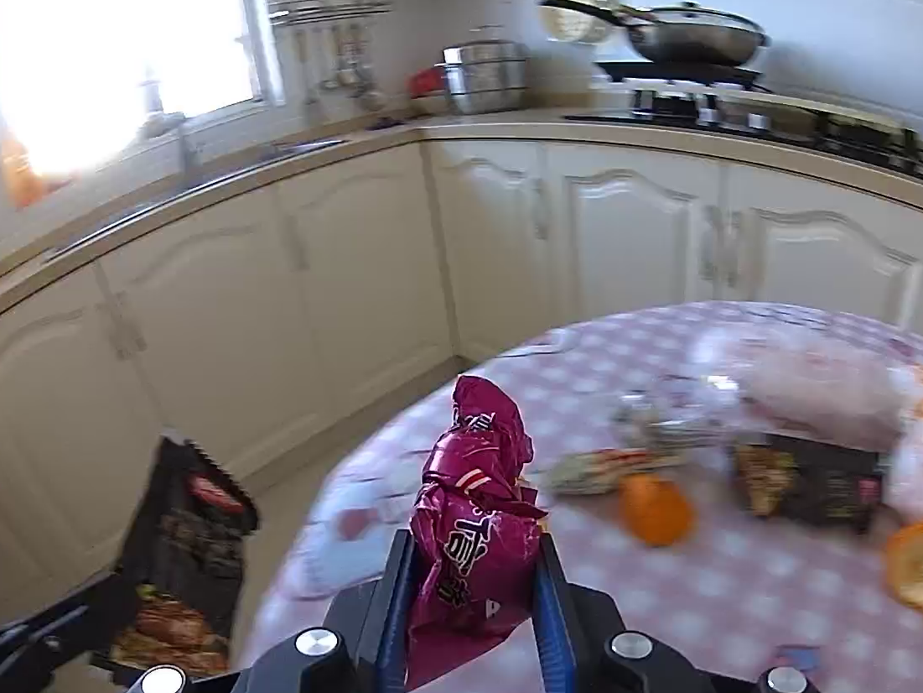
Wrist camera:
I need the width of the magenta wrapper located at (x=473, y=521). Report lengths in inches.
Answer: 1.1
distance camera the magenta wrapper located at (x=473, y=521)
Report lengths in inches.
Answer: 4.4
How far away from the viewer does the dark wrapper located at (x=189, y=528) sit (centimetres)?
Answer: 16.6
